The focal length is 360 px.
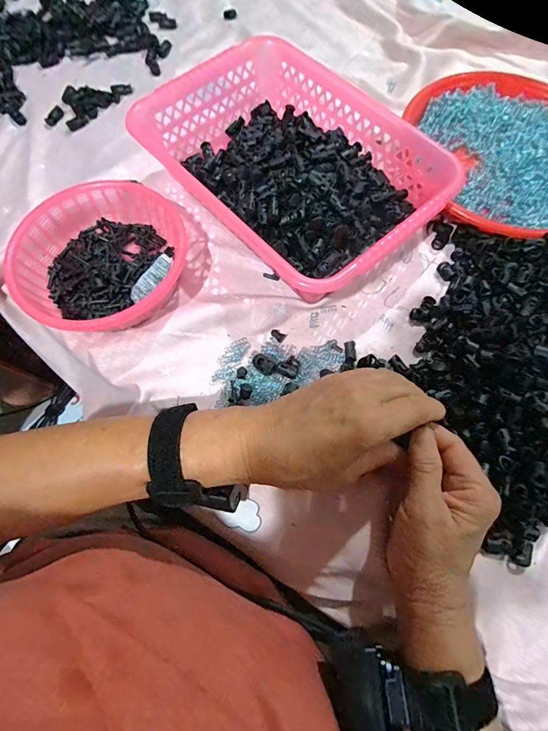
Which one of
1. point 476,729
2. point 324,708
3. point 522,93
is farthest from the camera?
point 522,93

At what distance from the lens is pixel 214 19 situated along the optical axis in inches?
22.31

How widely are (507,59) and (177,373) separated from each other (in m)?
0.65

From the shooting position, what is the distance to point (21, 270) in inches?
14.31

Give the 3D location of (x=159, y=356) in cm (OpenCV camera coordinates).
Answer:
(-11.4, -0.9, 36.0)

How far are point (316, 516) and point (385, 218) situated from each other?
30.4 cm

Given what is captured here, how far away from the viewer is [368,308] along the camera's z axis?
0.38 meters

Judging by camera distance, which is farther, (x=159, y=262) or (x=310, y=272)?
(x=159, y=262)

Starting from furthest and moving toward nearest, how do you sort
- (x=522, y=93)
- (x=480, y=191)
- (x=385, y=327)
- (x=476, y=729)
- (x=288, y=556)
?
1. (x=522, y=93)
2. (x=480, y=191)
3. (x=385, y=327)
4. (x=288, y=556)
5. (x=476, y=729)

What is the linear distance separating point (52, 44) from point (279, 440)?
690mm

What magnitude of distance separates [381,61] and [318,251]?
401 mm

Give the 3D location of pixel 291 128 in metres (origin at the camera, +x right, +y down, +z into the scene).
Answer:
(0.021, -0.276, 0.421)

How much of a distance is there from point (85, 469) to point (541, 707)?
365 millimetres

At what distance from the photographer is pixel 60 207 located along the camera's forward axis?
383 mm

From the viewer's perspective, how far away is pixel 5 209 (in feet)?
1.42

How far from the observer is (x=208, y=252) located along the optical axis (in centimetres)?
40.6

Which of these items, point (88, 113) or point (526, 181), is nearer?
point (526, 181)

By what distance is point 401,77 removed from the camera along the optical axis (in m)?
0.51

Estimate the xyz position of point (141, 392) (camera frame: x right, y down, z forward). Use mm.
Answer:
(-125, 25, 342)

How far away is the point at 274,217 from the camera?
345 millimetres

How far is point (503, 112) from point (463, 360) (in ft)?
1.17

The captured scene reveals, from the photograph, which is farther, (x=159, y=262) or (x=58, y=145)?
(x=58, y=145)

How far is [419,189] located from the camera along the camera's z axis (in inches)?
15.34
